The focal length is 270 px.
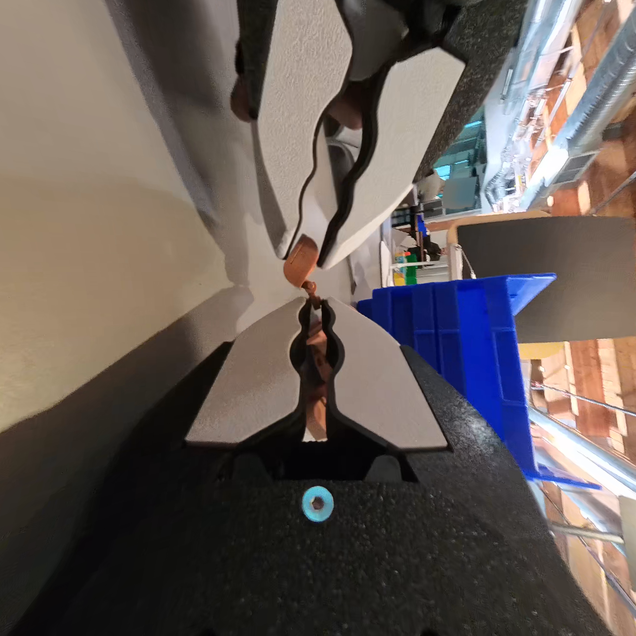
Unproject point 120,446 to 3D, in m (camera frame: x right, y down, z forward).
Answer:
(-0.066, 0.043, 0.089)

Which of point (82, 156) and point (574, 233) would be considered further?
point (574, 233)

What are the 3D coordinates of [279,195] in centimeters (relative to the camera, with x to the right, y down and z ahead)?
(-1.6, -5.1, 11.0)

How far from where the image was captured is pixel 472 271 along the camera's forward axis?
621 millimetres

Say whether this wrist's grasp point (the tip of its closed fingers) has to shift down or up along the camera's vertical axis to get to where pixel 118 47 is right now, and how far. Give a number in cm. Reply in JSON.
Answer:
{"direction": "up", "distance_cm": 8.8}

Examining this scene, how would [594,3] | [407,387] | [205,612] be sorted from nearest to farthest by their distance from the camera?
[205,612] → [407,387] → [594,3]

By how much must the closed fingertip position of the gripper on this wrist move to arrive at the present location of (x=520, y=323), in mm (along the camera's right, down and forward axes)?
(462, 20, 463)

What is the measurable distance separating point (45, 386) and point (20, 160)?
0.061 metres

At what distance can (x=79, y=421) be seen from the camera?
79mm

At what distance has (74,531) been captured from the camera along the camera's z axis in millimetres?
76

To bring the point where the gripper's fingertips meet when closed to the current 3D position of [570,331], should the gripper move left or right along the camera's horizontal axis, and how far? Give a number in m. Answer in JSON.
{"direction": "right", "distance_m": 0.575}

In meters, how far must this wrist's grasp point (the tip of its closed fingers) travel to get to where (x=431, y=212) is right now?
4.226

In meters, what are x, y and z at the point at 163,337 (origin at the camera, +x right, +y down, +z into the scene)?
(-0.061, 0.008, 0.105)

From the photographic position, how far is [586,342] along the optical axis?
14.704 feet

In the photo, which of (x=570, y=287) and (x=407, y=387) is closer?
(x=407, y=387)

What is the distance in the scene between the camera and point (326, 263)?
0.133 meters

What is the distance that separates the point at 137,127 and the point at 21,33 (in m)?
0.031

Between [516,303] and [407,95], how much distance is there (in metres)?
0.369

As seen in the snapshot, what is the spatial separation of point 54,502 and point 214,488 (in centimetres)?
5.9

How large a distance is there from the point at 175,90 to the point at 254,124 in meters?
0.052

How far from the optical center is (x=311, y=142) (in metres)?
0.102

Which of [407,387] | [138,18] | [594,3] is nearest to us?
[407,387]

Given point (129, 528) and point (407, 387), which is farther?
point (407, 387)

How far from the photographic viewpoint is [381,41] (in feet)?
0.347

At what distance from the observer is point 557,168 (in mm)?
3578

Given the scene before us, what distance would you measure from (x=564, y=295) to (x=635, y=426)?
4.486 m

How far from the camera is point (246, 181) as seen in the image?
0.528 feet
